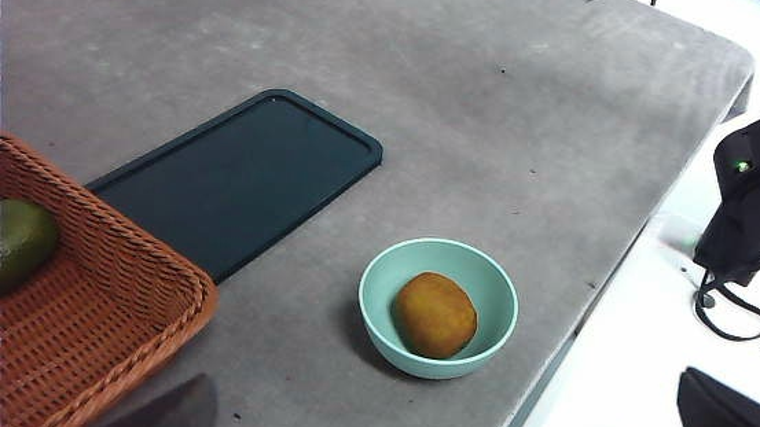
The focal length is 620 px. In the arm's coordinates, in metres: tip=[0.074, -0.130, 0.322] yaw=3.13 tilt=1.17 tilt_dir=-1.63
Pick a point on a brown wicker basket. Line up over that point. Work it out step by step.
Brown wicker basket: pixel (83, 306)
Where the gripper would land: below the picture
Gap right in the picture ≈ -0.243 m
Gap up in the picture ≈ 0.233 m
Picture right, in the arm's axes = (cos(yaw), sin(yaw)) = (cos(3.13), sin(3.13)) = (-1.000, 0.012)
Picture up, in the arm's axes = (-sin(yaw), cos(yaw)) = (-0.012, -1.000)
Move = gap right × picture right + gap up × picture up = -0.243 × (-1.000, 0.012) + 0.233 × (-0.012, -1.000) = (0.240, -0.236) m
New position = tip + move = (0.074, -0.130) + (0.240, -0.236) = (0.314, -0.366) m
Length of the move = √(0.240² + (-0.236)²) = 0.337 m
Lined up before the move (within 0.02 m)? 0.337 ≥ 0.02, so no
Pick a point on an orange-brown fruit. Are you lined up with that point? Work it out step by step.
Orange-brown fruit: pixel (436, 315)
Where the gripper would land: below the picture
Gap right in the picture ≈ 0.017 m
Gap up in the picture ≈ 0.231 m
Picture right, in the arm's axes = (cos(yaw), sin(yaw)) = (cos(3.13), sin(3.13)) = (-1.000, 0.012)
Picture up, in the arm's axes = (-sin(yaw), cos(yaw)) = (-0.012, -1.000)
Move = gap right × picture right + gap up × picture up = 0.017 × (-1.000, 0.012) + 0.231 × (-0.012, -1.000) = (-0.020, -0.231) m
New position = tip + move = (0.074, -0.130) + (-0.020, -0.231) = (0.054, -0.361) m
Length of the move = √((-0.020)² + (-0.231)²) = 0.232 m
Lined up (within 0.02 m)? 0.232 ≥ 0.02, so no
